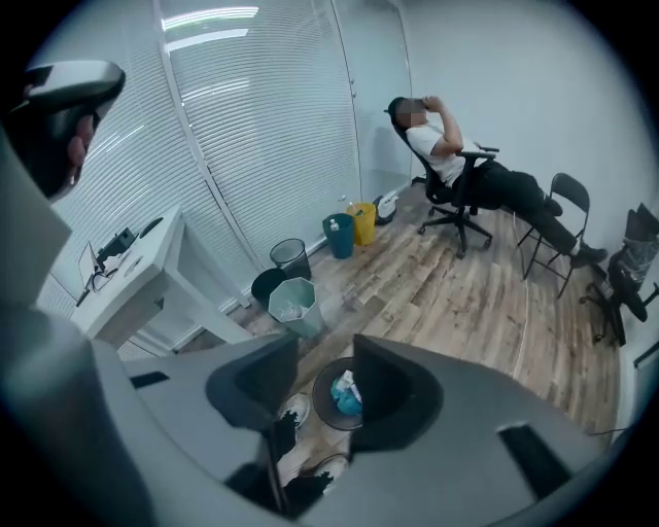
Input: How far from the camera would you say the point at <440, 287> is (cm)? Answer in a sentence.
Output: By my estimate, the point at <440, 287> is 82.3 cm from the camera.
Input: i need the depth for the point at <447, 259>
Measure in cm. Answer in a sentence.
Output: From where the picture was taken, the point at <447, 259> is about 95.0 cm away.
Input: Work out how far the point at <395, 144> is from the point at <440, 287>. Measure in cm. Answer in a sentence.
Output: Between the point at <395, 144> and the point at <440, 287>, the distance is 144.0 cm.
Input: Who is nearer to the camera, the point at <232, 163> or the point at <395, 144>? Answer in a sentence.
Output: In the comparison between the point at <232, 163> and the point at <395, 144>, the closer to the camera is the point at <232, 163>.
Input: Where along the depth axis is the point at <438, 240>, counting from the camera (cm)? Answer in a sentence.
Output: Seen from the camera, the point at <438, 240> lies at a depth of 109.8 cm.
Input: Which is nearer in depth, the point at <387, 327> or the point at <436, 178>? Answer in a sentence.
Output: In this photo, of the point at <387, 327> and the point at <436, 178>, the one closer to the camera is the point at <387, 327>.
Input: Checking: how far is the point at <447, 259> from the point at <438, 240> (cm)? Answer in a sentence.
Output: The distance from the point at <447, 259> to the point at <438, 240> is 22.0 cm.
